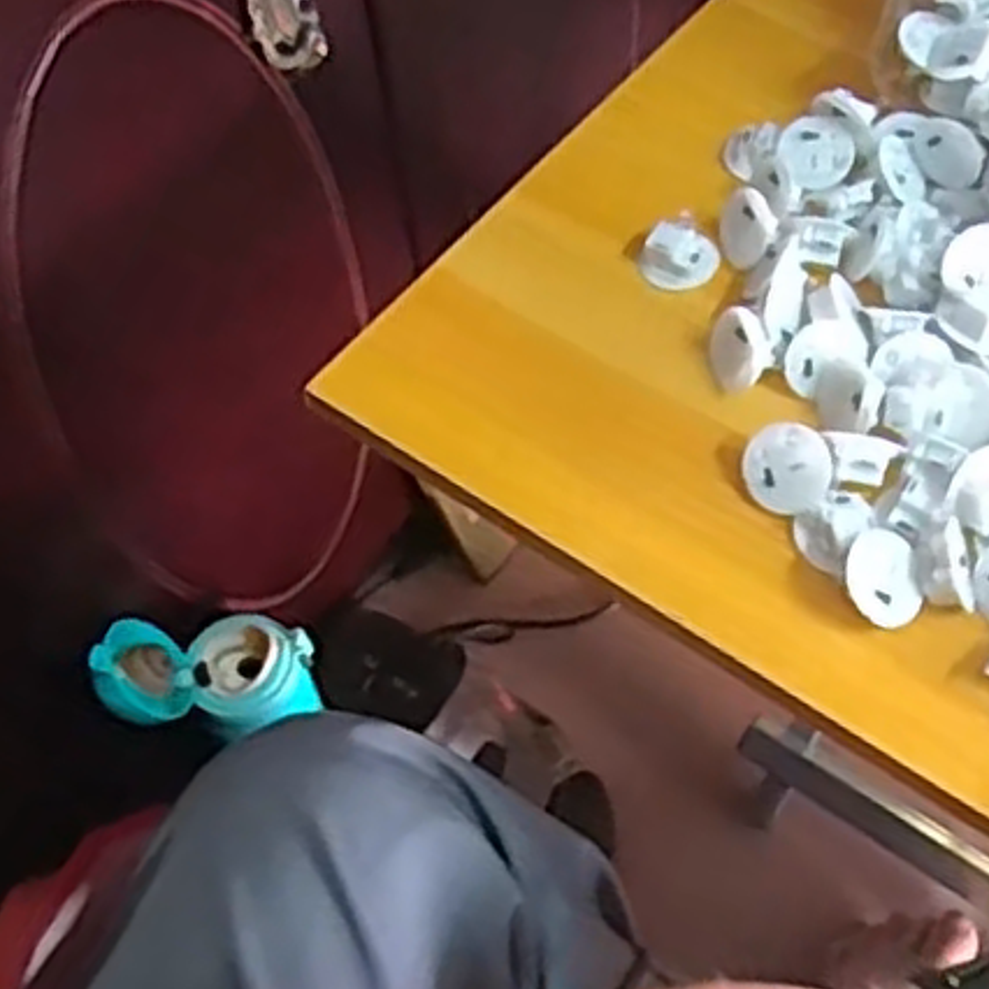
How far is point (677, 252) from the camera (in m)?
0.553
